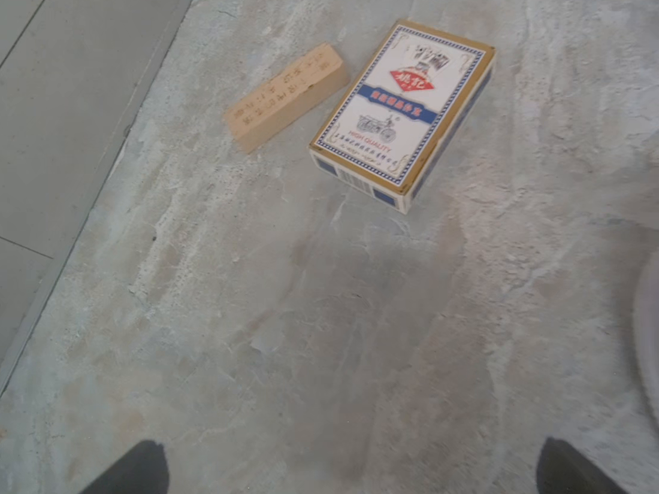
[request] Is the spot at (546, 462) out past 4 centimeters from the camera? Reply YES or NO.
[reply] YES
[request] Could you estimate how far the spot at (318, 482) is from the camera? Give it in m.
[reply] 0.166 meters
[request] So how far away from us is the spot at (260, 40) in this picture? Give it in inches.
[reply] 10.6 inches
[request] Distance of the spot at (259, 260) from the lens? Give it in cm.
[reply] 21.1 centimeters
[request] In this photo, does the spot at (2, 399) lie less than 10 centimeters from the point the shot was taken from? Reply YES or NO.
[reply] NO
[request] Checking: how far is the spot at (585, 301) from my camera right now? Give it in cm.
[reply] 15.6 centimeters
